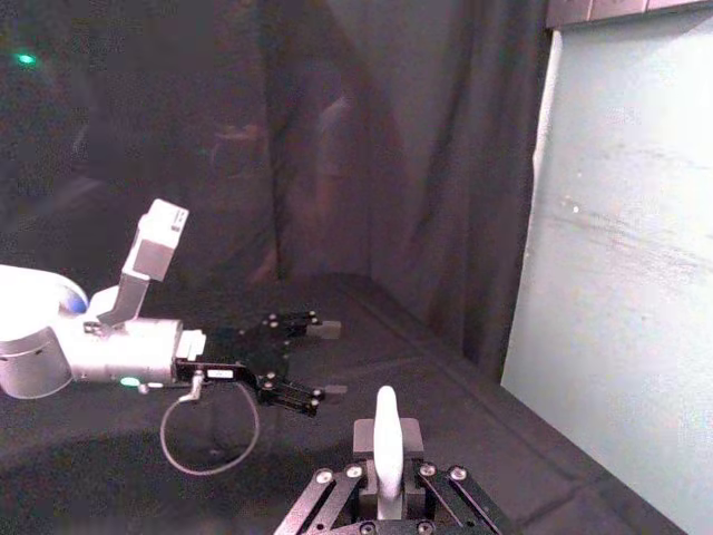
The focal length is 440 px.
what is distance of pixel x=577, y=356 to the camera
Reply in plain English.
Measured from the camera, pixel x=577, y=356 is 82.8 cm away.
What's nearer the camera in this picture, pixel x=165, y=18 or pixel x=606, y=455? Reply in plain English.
Of pixel x=165, y=18 and pixel x=606, y=455, nearest the camera position is pixel x=165, y=18.
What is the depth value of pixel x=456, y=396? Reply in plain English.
Measured from the camera, pixel x=456, y=396 is 55.4 cm away.
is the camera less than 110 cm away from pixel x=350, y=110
Yes.
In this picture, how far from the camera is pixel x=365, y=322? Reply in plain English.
The distance between the camera and pixel x=365, y=322 comes out to 74.1 cm.
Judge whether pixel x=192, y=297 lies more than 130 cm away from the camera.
No.
